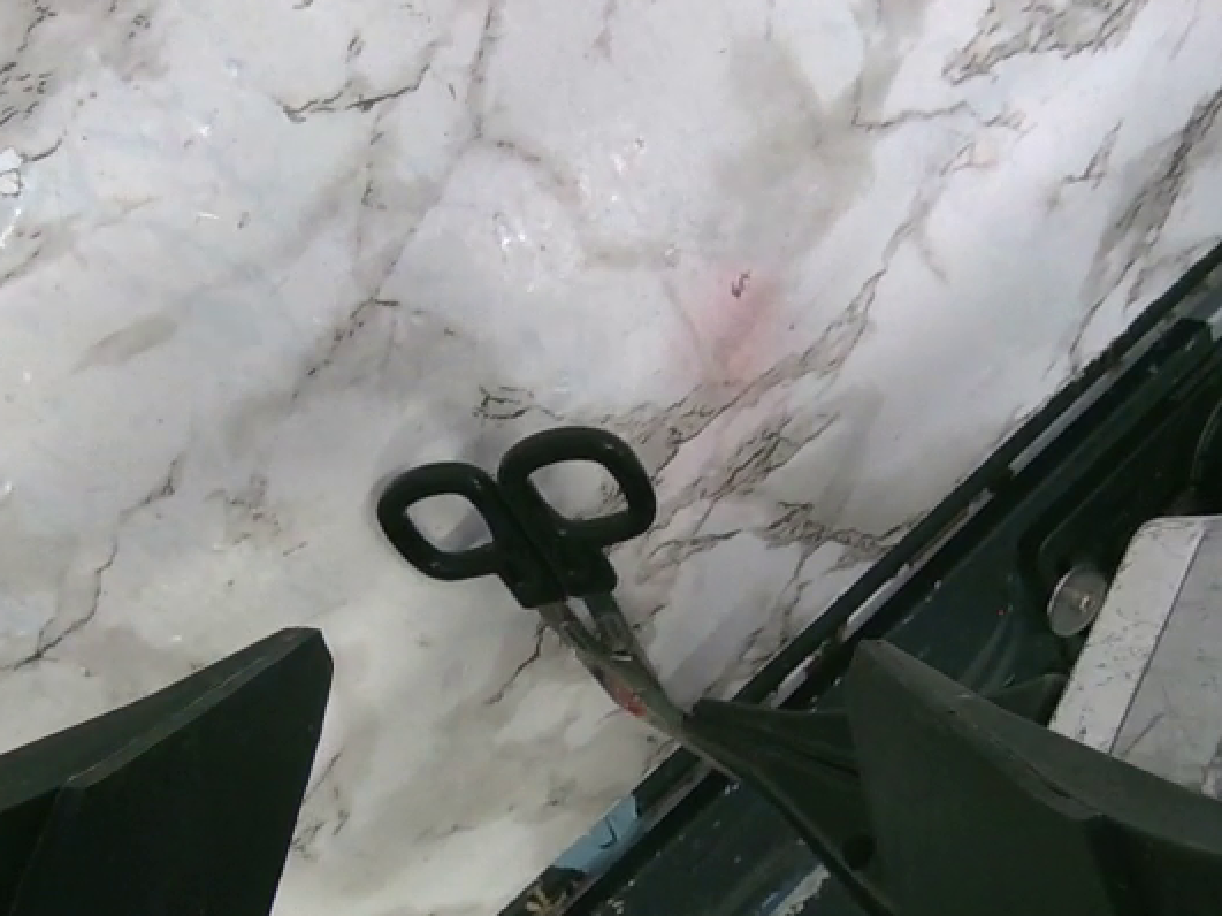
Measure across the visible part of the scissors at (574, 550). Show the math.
Physical span: about 4.6 cm
Endpoints: (535, 609), (636, 459)
Span in pixels = sqrt((636 - 535)^2 + (609 - 459)^2) = 181 px
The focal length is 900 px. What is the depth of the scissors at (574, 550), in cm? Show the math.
Distance = focal length * physical span / span in pixels = 900 * 4.6 / 181 = 22.9 cm
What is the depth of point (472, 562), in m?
0.217
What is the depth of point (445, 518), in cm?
21.6
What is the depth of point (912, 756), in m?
0.117
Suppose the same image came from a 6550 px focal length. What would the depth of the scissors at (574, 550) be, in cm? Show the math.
Distance = focal length * physical span / span in pixels = 6550 * 4.6 / 181 = 166.5 cm
